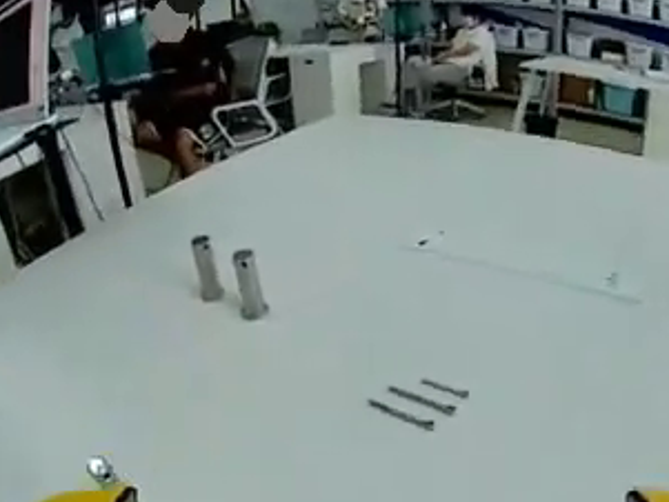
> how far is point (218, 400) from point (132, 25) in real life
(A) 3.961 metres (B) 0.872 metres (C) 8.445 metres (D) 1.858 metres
D
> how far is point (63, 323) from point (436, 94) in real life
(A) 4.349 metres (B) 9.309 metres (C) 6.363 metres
A
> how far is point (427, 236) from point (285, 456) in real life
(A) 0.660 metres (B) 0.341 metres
B
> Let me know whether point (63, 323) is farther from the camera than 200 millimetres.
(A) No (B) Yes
B
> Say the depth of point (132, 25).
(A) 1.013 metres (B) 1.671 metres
B
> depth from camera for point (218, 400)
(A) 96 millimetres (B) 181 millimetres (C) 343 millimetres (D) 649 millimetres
C
